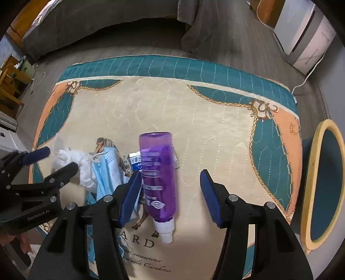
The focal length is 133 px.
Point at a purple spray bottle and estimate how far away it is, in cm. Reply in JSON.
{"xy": [158, 174], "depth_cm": 11.5}
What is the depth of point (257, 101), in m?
0.153
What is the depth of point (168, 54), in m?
0.499
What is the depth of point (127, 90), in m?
0.179
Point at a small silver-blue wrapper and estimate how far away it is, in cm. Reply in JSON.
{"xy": [135, 160], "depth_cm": 14.8}
